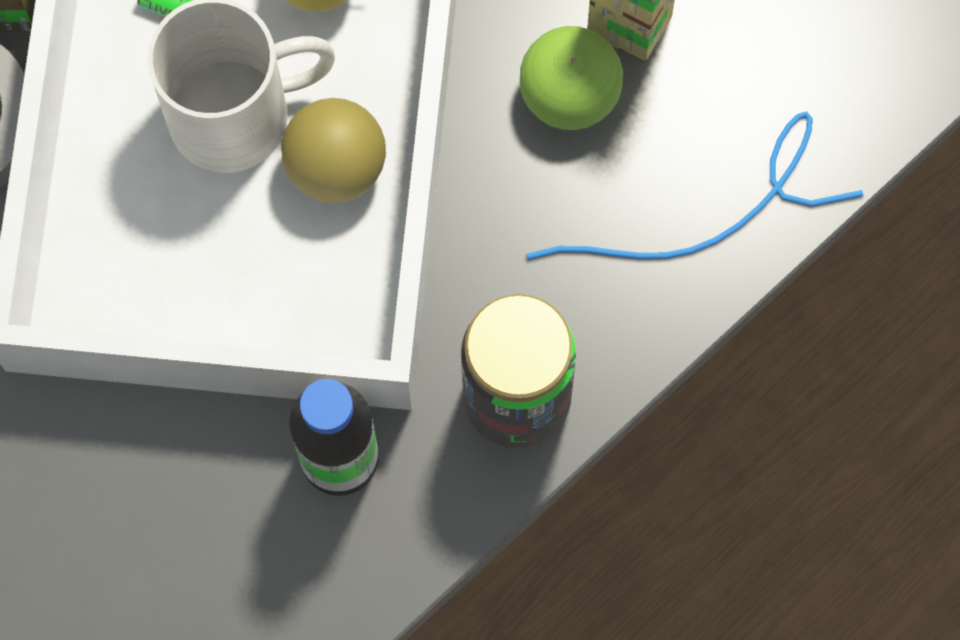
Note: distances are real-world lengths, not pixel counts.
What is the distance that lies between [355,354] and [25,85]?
0.877ft

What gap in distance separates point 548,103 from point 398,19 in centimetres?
13.1

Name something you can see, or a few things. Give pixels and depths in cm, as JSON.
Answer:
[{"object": "ball", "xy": [333, 150], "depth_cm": 178.9}]

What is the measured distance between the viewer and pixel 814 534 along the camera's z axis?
2711mm

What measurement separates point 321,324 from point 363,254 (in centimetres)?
5.3

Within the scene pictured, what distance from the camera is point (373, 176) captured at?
1810 millimetres

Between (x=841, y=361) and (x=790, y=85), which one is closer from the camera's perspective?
(x=790, y=85)

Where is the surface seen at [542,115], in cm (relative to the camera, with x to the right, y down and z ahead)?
(4.0, -13.0, 182.8)

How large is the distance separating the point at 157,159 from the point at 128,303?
98 millimetres

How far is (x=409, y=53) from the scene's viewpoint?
187.4 centimetres

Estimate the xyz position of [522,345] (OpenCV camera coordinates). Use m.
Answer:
(0.025, 0.015, 1.689)

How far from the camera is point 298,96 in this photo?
186.7cm

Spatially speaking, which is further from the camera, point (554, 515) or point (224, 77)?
point (554, 515)

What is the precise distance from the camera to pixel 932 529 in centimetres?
271.2

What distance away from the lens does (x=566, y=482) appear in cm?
180.4

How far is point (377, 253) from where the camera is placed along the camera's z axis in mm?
1839

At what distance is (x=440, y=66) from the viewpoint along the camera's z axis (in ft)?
5.890
